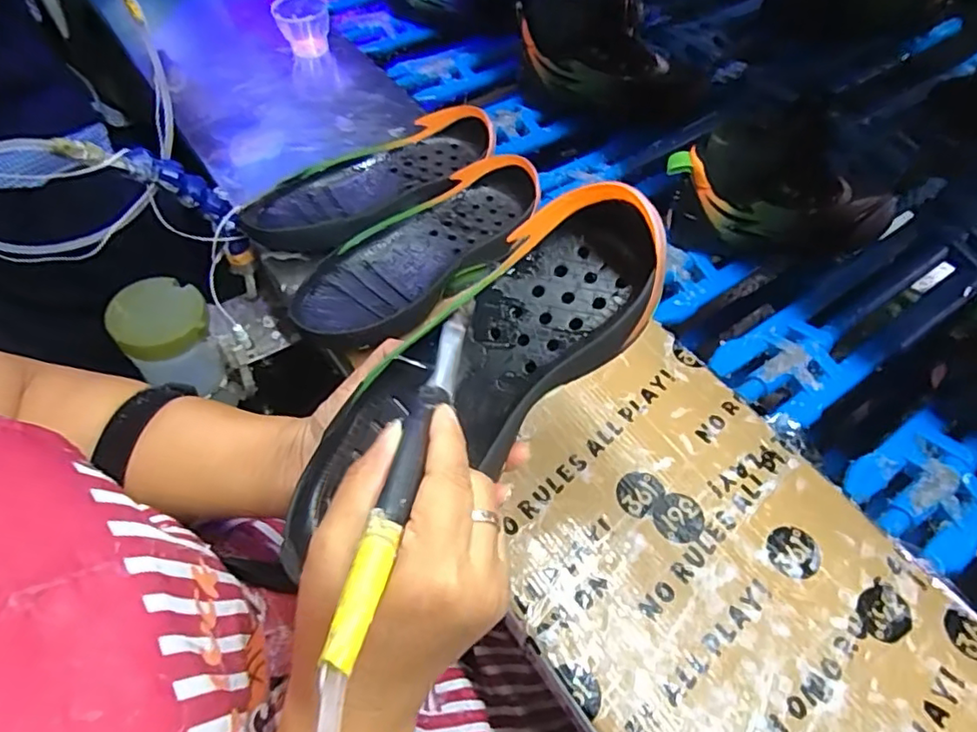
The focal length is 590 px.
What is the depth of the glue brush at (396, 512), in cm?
23.7
